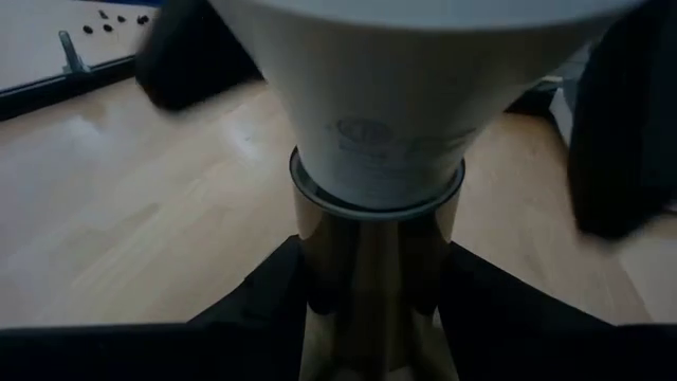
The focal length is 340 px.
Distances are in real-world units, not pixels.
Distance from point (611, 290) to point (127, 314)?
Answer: 22.1cm
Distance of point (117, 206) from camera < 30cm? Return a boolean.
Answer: true
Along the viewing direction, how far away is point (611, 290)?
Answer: 16.4cm
